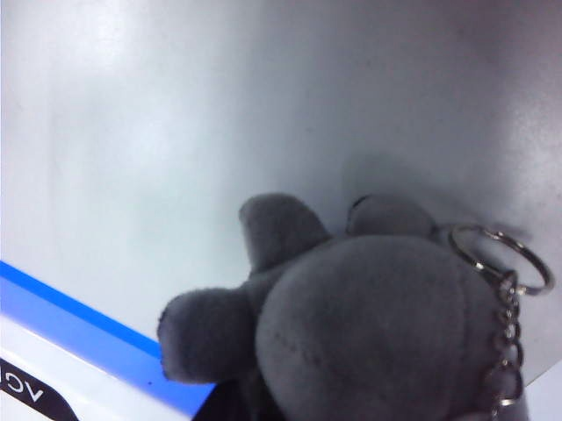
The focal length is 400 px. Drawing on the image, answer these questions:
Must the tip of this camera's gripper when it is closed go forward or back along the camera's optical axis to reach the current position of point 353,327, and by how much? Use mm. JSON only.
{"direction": "back", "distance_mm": 21}

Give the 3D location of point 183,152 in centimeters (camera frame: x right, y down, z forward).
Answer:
(-3.4, -1.9, 13.5)

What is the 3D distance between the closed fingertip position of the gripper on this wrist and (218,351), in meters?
0.016

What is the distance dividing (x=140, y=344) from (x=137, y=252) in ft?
0.165

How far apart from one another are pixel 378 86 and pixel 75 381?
209mm

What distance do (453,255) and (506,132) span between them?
0.038 meters

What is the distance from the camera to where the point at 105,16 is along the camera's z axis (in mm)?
126

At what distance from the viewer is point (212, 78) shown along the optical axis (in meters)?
0.121

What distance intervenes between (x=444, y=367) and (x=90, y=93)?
13.6 centimetres

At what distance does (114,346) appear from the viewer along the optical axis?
191 mm

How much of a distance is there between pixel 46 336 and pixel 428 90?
0.215 meters

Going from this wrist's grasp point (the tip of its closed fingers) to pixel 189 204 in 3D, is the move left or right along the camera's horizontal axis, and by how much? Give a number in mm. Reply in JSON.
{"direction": "left", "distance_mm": 26}

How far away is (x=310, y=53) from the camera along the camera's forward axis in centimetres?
10.9

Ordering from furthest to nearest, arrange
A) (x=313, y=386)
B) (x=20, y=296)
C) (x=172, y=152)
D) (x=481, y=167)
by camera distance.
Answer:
(x=20, y=296), (x=172, y=152), (x=481, y=167), (x=313, y=386)

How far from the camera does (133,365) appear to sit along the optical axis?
0.630 feet

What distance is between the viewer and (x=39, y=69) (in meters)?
0.144

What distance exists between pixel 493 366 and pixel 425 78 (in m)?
0.068

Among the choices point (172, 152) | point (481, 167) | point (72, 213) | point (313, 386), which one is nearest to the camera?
point (313, 386)

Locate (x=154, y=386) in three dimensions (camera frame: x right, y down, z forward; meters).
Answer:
(-0.064, 0.087, 0.196)

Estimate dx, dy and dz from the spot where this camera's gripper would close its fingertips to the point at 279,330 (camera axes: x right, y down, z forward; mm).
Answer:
(8, -13, -17)

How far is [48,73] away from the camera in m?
0.143

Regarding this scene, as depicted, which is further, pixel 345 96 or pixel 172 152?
pixel 172 152

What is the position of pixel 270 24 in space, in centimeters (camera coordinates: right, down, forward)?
(-0.4, -5.0, 11.0)

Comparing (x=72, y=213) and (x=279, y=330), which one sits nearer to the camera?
(x=279, y=330)

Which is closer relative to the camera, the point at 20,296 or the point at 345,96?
the point at 345,96

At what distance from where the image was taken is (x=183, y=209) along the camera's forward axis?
14.4cm

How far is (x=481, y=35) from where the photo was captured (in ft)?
0.307
